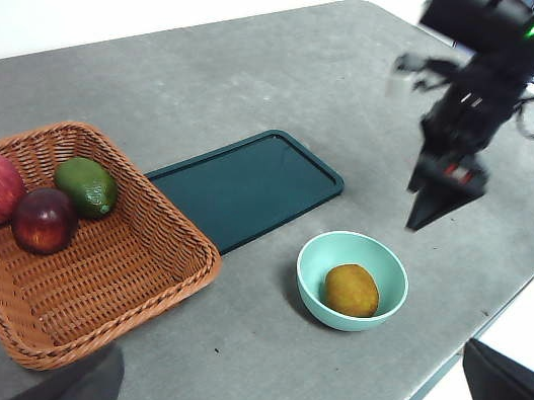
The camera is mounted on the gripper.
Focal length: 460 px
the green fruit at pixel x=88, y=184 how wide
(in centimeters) 4.7
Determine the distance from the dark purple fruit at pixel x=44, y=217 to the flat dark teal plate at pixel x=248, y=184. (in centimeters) 26.0
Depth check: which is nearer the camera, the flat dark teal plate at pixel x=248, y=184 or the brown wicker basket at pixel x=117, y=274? brown wicker basket
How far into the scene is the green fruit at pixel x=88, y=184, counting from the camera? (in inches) 19.5
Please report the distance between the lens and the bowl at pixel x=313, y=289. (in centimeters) 51.4
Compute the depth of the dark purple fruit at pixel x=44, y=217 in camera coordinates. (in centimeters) 45.2
